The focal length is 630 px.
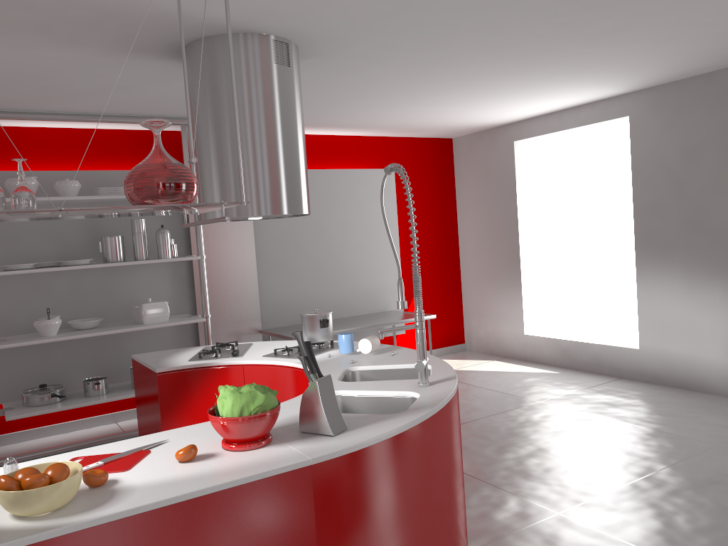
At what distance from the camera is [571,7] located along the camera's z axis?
10.6ft

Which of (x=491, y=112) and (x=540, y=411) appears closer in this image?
(x=540, y=411)

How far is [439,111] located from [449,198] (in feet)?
6.19

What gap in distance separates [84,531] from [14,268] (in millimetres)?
3553

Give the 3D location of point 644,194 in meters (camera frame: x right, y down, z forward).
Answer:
(2.47, -0.69, 5.55)

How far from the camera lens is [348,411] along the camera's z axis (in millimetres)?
2593

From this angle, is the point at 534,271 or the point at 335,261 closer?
the point at 335,261

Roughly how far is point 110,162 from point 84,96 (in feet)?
4.21

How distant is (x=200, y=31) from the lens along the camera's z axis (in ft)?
10.5

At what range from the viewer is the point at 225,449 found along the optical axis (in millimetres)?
1954

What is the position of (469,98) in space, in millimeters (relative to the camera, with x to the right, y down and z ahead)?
(895, -1479, 5344)

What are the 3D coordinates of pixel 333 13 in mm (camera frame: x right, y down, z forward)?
(-151, -1268, 3086)

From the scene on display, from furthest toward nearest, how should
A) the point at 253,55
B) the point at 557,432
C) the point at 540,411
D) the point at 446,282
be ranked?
1. the point at 446,282
2. the point at 540,411
3. the point at 557,432
4. the point at 253,55

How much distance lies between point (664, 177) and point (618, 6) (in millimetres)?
2504

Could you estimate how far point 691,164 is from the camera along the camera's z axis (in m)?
5.17

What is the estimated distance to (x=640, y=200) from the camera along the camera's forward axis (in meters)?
5.59

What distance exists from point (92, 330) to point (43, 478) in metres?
3.53

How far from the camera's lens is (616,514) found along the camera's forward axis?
10.6 ft

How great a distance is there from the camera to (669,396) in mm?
5231

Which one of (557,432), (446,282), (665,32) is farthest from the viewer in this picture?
(446,282)

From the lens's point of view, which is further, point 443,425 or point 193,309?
point 193,309

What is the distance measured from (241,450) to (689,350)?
4.62m

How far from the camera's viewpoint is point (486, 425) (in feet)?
15.8
